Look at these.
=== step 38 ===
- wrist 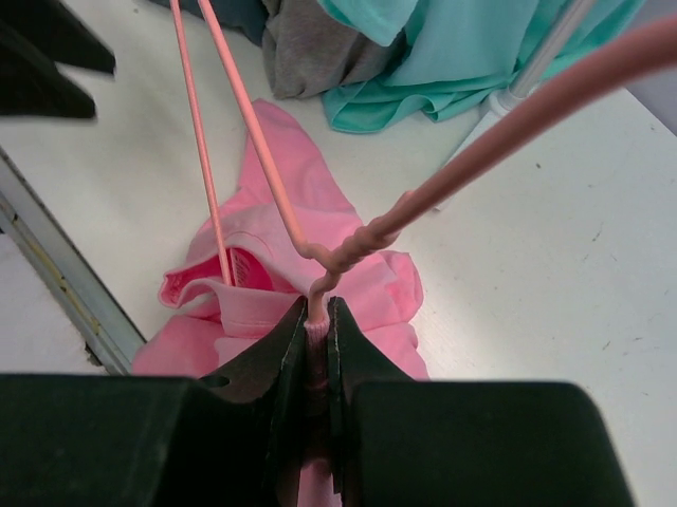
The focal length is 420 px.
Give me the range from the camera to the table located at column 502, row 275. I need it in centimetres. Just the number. 46.7
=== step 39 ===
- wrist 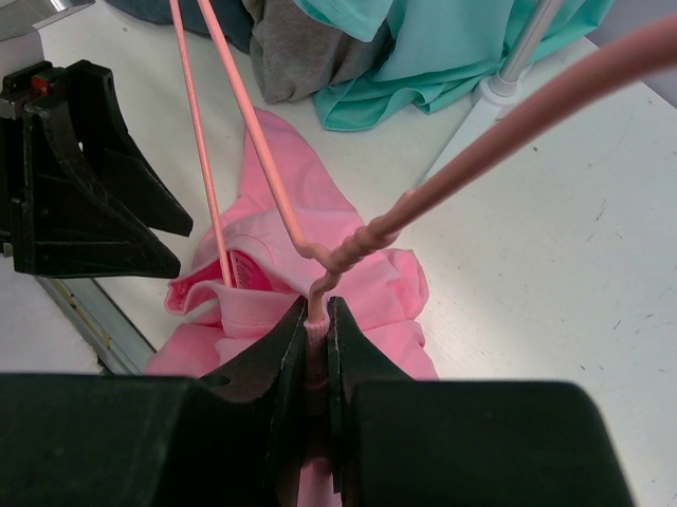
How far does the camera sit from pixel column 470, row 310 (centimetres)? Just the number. 44.1
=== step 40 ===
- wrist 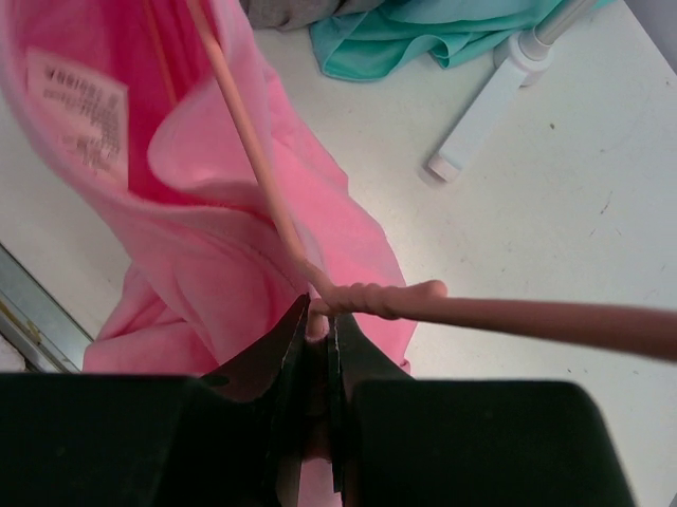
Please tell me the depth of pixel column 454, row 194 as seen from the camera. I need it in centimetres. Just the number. 41.5
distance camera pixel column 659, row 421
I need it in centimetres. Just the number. 45.5
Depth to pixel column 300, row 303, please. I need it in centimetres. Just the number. 13.4
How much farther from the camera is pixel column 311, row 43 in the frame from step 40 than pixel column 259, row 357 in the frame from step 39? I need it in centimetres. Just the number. 30.1
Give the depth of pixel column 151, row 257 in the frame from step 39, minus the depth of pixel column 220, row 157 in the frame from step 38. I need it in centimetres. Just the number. -19.7
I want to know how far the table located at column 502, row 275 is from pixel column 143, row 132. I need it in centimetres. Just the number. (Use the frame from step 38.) 42.9
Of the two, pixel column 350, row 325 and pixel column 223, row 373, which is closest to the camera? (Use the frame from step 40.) pixel column 223, row 373
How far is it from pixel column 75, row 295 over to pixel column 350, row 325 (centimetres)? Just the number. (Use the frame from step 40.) 28.4
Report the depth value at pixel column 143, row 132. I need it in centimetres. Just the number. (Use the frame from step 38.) 44.9
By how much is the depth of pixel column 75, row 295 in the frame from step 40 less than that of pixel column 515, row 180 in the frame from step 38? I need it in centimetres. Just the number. 20.0
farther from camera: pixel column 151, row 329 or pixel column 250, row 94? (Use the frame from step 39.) pixel column 250, row 94
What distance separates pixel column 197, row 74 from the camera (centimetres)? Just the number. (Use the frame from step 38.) 48.2
